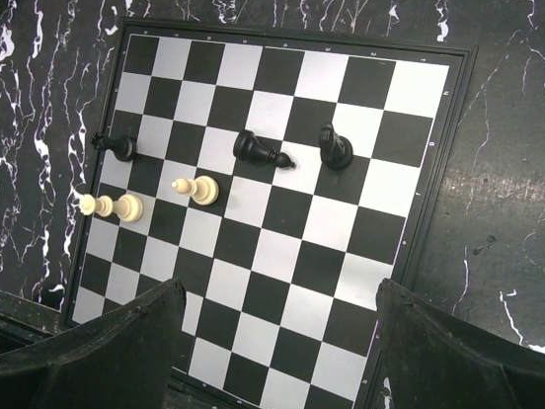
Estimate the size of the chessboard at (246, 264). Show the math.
Physical size ≈ 30.4 cm
Edge pixels: (217, 399), (297, 37)
Apparent size = √((297 − 217)² + (399 − 37)²) = 371 px
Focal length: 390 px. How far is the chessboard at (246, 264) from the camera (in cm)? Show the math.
Distance = focal length × physical size / apparent size = 390 × 30.4 / 371 = 32.0 cm
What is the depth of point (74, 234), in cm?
41.5
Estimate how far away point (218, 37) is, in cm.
32.7
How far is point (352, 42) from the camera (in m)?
0.287
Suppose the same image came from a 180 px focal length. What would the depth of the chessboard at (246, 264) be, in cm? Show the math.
Distance = focal length × physical size / apparent size = 180 × 30.4 / 371 = 14.7 cm
